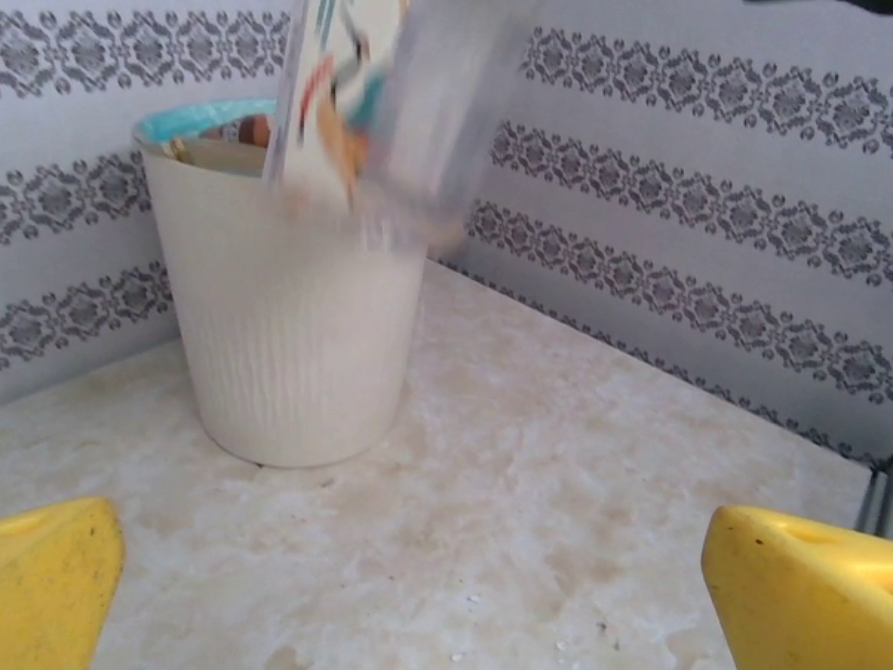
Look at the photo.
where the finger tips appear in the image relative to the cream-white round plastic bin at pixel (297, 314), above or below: Below.
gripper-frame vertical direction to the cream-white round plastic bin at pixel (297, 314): Down.
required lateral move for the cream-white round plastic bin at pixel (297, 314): Left.
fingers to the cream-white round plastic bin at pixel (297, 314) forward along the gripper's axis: 34.4 centimeters.
